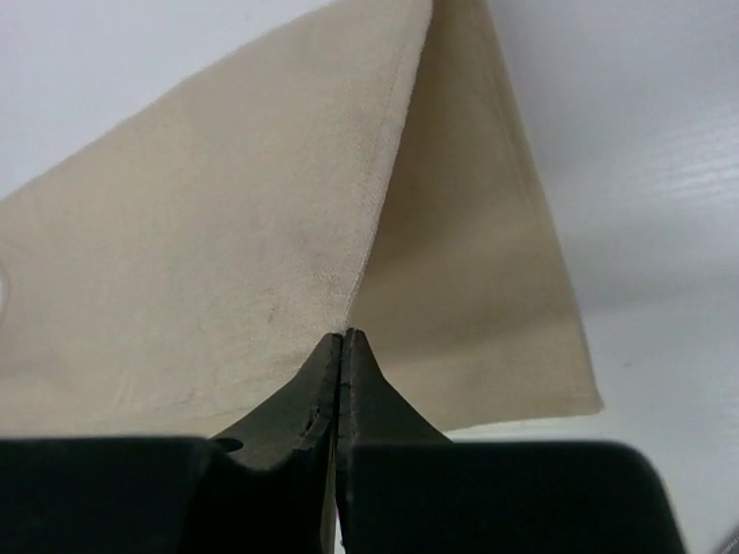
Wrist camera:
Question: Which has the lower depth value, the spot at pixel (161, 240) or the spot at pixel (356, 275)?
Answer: The spot at pixel (356, 275).

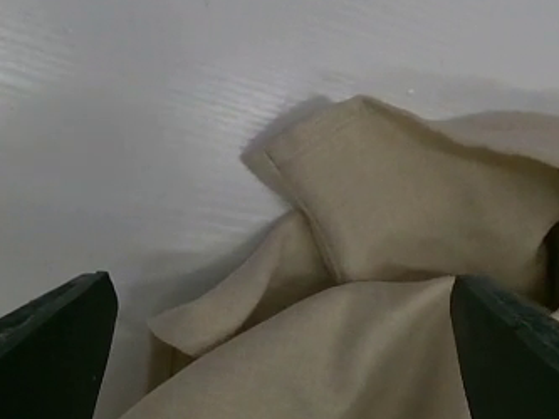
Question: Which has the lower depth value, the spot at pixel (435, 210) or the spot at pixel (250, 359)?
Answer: The spot at pixel (250, 359).

